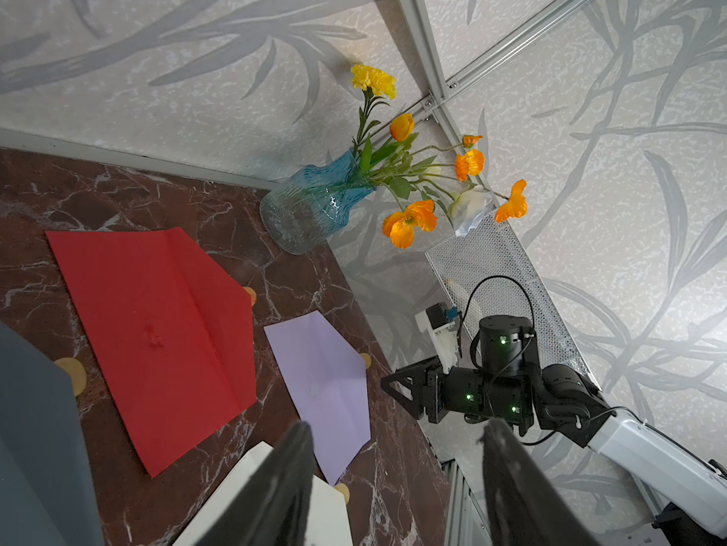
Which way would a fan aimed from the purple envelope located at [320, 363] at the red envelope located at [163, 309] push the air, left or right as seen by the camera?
left
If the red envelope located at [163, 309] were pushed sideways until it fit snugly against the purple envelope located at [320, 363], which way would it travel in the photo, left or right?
right
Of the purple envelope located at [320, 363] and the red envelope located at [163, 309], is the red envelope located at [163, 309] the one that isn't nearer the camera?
no
